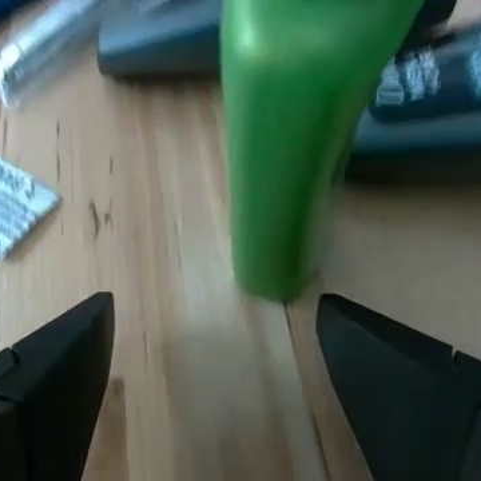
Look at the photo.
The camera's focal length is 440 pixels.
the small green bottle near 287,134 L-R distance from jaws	Right: 0.7 cm
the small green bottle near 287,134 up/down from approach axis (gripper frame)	Up: 4.9 cm
